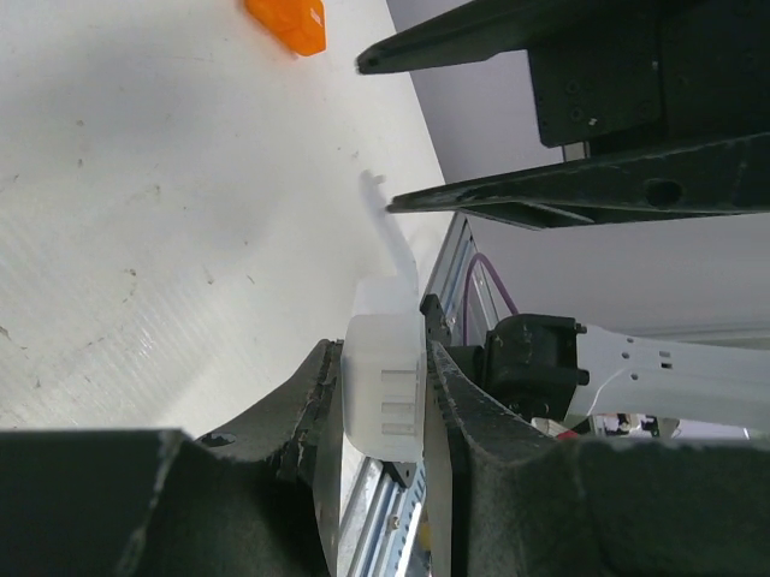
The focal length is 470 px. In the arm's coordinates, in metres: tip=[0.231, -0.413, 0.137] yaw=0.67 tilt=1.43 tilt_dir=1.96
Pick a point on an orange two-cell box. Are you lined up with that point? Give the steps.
Orange two-cell box: pixel (295, 21)
Going straight down, the gripper lands at: (140, 379)
Gap right in the image ~ 0.032 m
Gap up in the image ~ 0.234 m
Image right, in the arm's axes = (cos(yaw), sin(yaw)) = (cos(0.67), sin(0.67)) = (0.784, 0.621)
Image up, in the arm's axes = (-sin(yaw), cos(yaw)) = (-0.621, 0.784)
Move = gap right * image right + gap up * image up = 0.032 * (0.784, 0.621) + 0.234 * (-0.621, 0.784) = (-0.120, 0.203) m
New position = tip + move = (0.231, -0.413) + (-0.120, 0.203) = (0.111, -0.210) m
Length of the move = sqrt((-0.120)**2 + 0.203**2) = 0.236 m
Lined up (within 0.02 m)? 0.236 >= 0.02, so no
